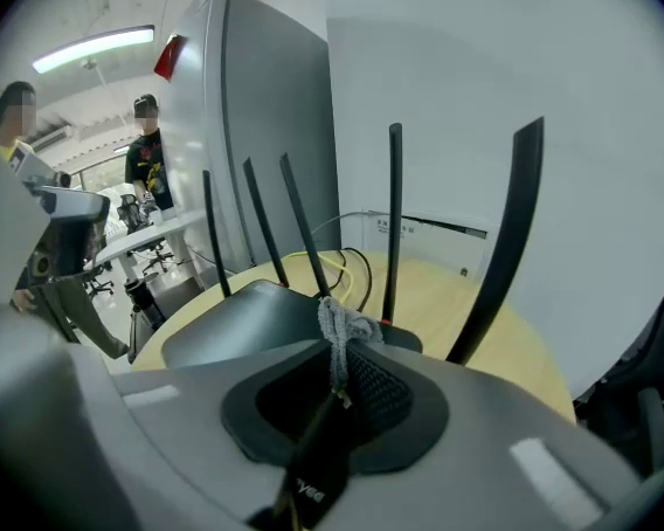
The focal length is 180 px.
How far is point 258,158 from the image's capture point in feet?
1.271

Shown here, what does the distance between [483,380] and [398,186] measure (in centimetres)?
12.8

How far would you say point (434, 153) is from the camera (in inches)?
10.48

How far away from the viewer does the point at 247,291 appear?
23.5cm

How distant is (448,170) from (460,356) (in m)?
0.327

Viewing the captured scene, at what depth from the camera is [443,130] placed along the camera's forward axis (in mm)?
232

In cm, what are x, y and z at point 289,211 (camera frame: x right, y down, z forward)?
(-13.4, -16.8, 52.7)

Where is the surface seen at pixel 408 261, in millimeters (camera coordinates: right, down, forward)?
(163, -8, 354)

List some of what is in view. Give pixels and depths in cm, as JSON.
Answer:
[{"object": "bunched grey cloth", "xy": [346, 323], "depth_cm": 11.0}, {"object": "antennas", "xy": [394, 218], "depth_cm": 13.1}]

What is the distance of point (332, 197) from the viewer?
709mm

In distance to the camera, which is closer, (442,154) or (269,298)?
(269,298)

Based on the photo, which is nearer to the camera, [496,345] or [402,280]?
[496,345]

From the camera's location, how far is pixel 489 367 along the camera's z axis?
136 mm

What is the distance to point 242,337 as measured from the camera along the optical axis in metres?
0.166

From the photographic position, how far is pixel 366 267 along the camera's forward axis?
344mm

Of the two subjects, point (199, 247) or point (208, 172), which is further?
point (199, 247)

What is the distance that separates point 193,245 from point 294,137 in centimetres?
52.5

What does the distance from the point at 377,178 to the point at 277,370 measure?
42.4 cm
